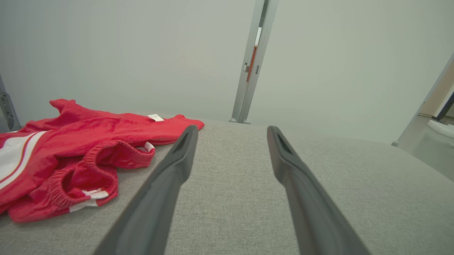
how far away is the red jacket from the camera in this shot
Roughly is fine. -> It's roughly 22 cm from the lens.
